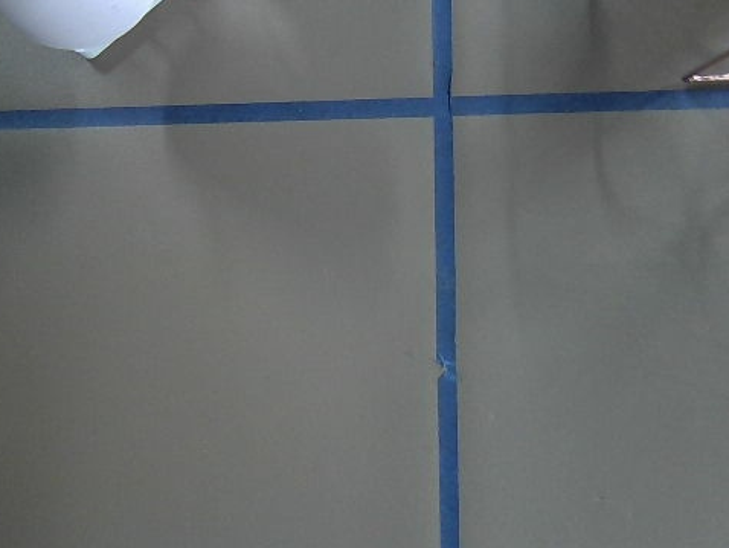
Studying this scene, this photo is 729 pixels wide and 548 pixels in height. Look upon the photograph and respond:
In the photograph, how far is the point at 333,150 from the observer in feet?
1.193

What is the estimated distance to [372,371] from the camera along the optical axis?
37.0cm

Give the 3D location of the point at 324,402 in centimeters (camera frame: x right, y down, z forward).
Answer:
(-2.1, 6.7, 37.0)

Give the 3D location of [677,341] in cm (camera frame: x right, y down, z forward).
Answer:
(15.8, 3.4, 37.1)

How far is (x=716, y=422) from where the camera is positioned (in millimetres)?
373

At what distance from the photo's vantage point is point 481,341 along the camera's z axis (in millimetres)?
370

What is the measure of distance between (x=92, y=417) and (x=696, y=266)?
1.053 feet

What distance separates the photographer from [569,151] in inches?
14.37

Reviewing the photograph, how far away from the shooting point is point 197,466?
371 millimetres

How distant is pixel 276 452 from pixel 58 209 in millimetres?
171

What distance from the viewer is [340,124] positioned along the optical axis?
0.363 metres

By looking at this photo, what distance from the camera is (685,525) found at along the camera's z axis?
0.375 metres

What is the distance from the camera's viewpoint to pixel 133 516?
372 mm

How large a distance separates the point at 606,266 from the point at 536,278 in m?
0.036

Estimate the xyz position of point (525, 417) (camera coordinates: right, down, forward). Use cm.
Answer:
(8.2, 7.4, 37.2)

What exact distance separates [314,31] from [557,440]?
244mm

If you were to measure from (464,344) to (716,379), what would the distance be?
0.128 metres

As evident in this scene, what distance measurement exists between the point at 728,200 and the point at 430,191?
148mm
